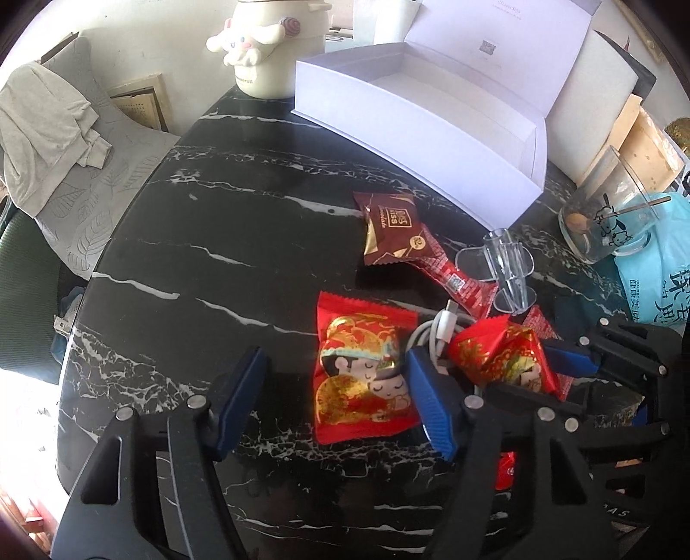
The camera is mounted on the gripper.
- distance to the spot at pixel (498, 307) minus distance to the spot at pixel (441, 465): 3.6cm.
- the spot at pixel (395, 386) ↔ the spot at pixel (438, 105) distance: 32.0cm.
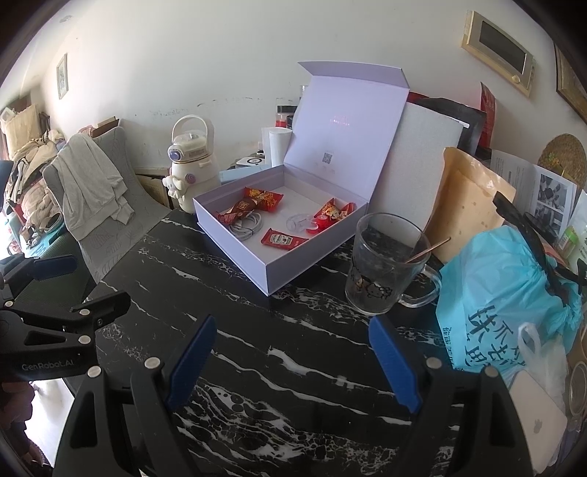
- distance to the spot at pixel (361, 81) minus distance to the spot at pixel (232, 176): -18.4cm.
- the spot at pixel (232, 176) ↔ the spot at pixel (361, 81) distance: 35.2cm.
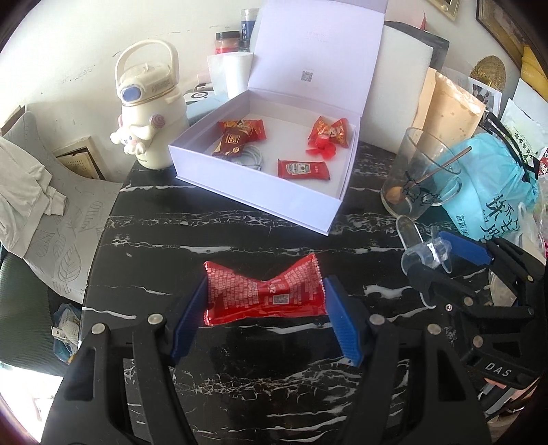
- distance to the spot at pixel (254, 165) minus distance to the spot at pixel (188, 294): 19.1cm.
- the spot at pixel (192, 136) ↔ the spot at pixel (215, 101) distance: 16.3cm.
